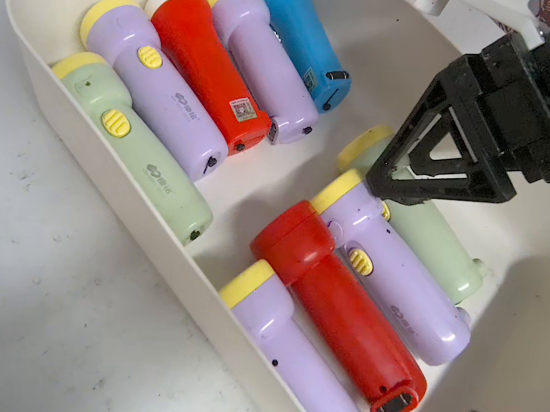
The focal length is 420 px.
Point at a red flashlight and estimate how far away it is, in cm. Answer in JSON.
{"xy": [292, 244], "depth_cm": 23.8}
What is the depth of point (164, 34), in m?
0.293
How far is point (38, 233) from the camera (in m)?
0.241
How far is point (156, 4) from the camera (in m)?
0.291
